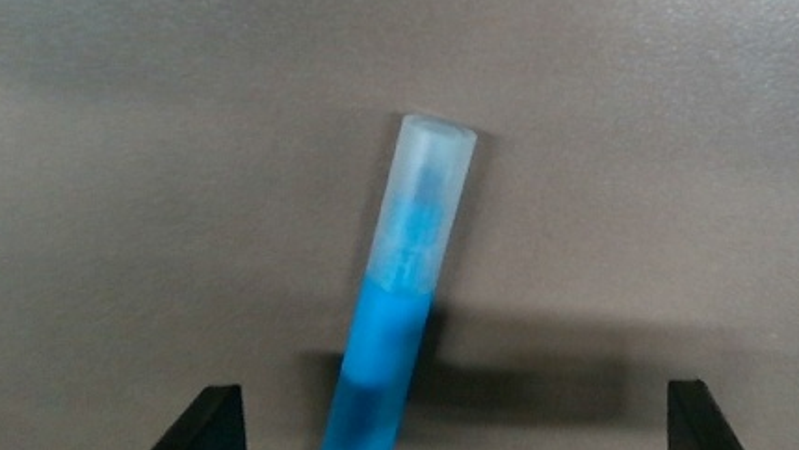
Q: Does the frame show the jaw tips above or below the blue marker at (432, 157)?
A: In the frame, the jaw tips are below the blue marker at (432, 157).
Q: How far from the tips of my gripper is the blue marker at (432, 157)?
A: 58 mm in a straight line.
